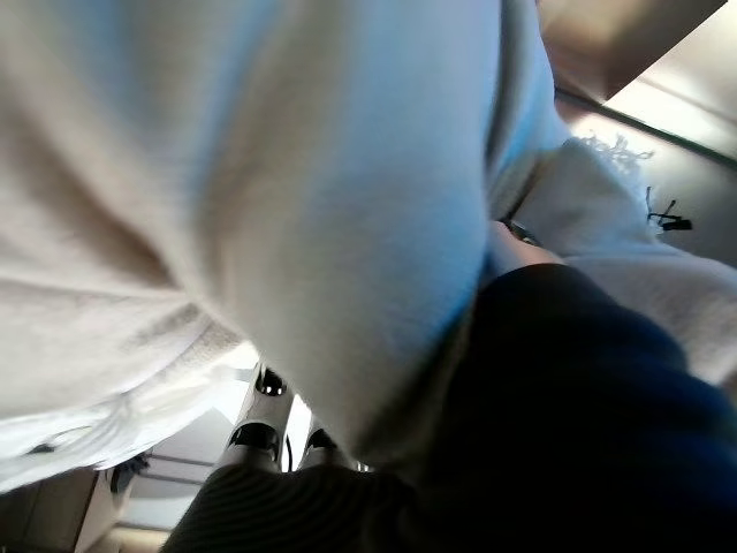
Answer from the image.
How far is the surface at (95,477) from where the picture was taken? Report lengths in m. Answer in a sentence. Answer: In this image, the depth of the surface at (95,477) is roughly 1.116m.
